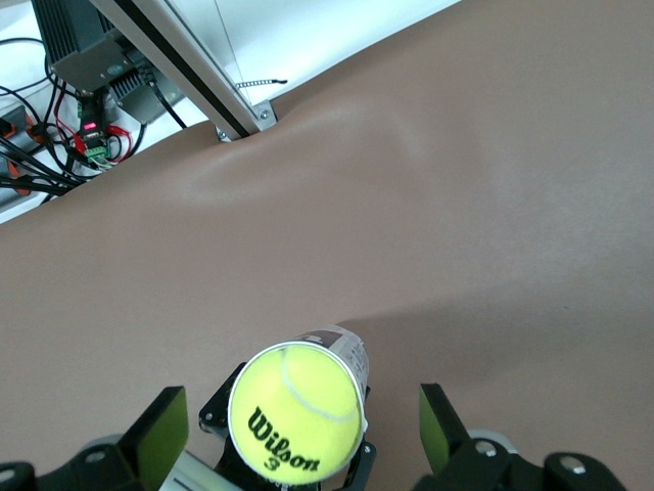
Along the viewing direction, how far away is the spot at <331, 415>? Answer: It's 15.4cm away.
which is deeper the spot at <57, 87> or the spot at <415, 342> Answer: The spot at <57, 87>, I'd say.
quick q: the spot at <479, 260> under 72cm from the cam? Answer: yes
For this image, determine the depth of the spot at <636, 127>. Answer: About 40.3cm.
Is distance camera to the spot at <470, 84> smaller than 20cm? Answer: no
